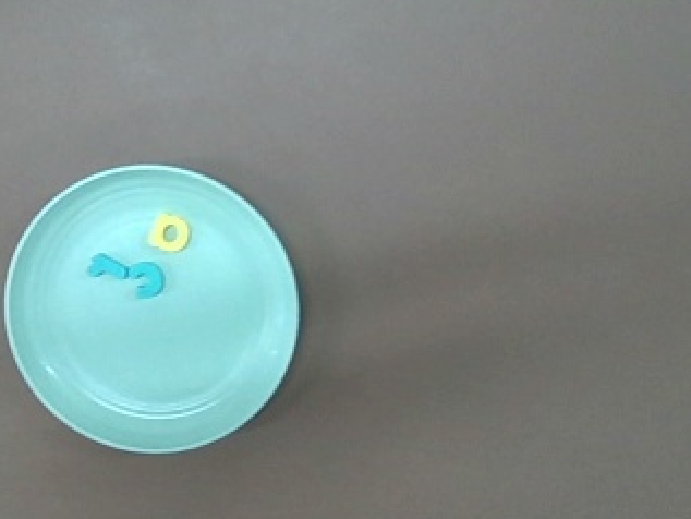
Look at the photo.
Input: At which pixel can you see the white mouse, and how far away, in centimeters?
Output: I'd need a view that shows the white mouse, and this one doesn't.
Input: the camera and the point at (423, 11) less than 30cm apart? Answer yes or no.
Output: no
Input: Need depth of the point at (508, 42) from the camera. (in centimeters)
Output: 57.5cm
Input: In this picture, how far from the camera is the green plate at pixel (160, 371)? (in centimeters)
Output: 57.9cm
